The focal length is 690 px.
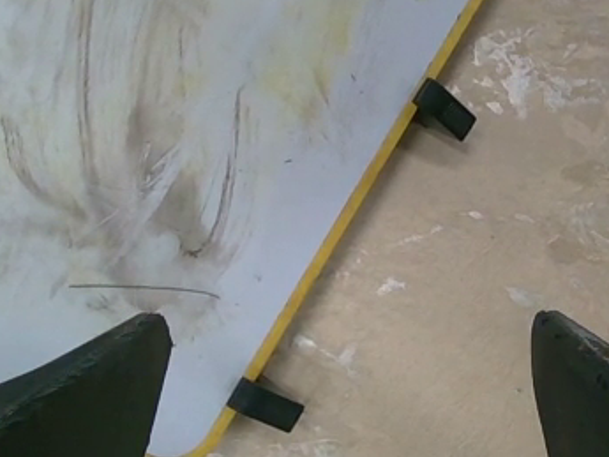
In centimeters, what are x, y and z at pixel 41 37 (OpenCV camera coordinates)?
(-8.9, -6.5, 24.4)

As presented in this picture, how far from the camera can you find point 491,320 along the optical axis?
1.007 ft

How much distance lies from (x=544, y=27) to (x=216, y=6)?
0.16 m

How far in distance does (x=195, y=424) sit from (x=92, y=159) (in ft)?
0.37

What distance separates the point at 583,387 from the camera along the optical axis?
106 mm

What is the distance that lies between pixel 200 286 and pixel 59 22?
4.29 inches

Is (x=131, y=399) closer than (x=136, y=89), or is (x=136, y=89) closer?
(x=131, y=399)

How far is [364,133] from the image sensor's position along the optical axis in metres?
0.29

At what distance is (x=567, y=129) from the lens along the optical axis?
0.31 metres

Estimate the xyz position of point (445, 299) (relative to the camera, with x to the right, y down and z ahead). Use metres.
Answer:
(0.065, 0.032, 0.311)

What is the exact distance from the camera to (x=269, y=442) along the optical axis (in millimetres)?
316

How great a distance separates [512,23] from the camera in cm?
32.3

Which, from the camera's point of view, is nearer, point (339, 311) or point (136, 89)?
point (136, 89)

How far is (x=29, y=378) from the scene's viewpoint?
0.11 m

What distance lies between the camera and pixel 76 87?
0.25m

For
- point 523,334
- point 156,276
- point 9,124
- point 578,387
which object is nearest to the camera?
point 578,387

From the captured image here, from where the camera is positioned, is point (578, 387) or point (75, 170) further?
point (75, 170)

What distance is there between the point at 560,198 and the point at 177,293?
17.6 cm

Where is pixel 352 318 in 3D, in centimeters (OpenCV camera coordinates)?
(2.2, 4.1, 31.7)

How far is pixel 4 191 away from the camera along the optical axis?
0.814 feet

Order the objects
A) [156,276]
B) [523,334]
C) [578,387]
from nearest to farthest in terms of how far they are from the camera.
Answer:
[578,387]
[156,276]
[523,334]

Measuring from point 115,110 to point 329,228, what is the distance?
0.10 metres

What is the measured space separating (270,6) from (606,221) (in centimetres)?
17.7
